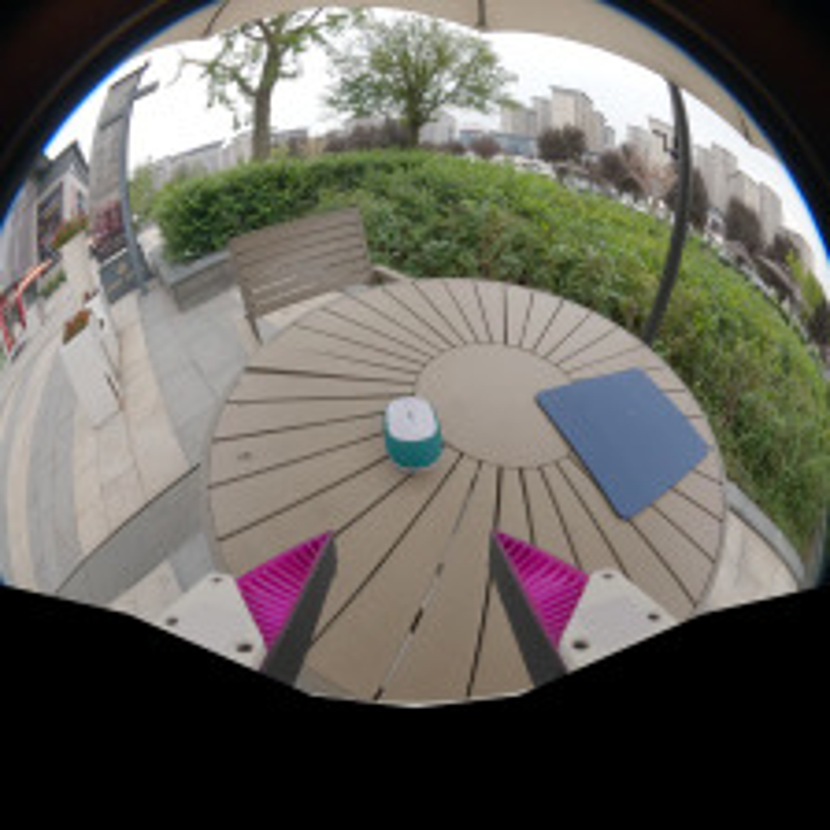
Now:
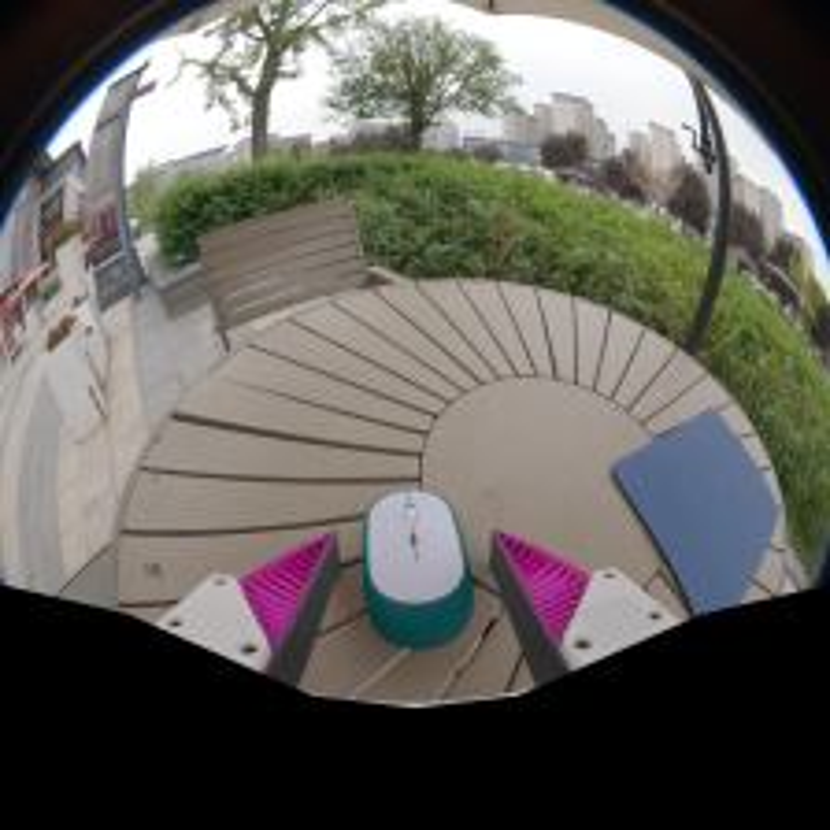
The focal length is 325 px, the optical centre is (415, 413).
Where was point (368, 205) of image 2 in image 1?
[369, 205]
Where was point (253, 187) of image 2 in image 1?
[258, 186]
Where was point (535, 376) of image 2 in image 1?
[490, 343]
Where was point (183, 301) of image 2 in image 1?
[193, 295]
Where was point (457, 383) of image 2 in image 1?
[439, 347]
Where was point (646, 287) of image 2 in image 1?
[623, 279]
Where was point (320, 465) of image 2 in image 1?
[355, 390]
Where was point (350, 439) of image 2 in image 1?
[372, 377]
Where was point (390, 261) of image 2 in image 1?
[390, 257]
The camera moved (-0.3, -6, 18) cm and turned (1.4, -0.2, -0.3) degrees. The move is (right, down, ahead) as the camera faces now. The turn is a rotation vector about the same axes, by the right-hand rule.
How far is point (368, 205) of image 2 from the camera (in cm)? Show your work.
Match in image 1: (369, 205)
Lens distortion: too large to triangulate
Depth ≈ 190.7 cm
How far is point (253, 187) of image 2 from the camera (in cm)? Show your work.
Match in image 1: (258, 186)
Lens distortion: too large to triangulate
Depth ≈ 211.5 cm
